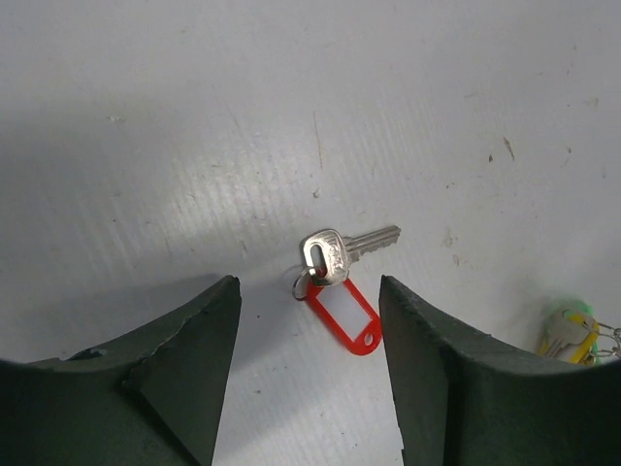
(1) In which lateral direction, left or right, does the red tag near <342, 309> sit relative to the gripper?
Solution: Right.
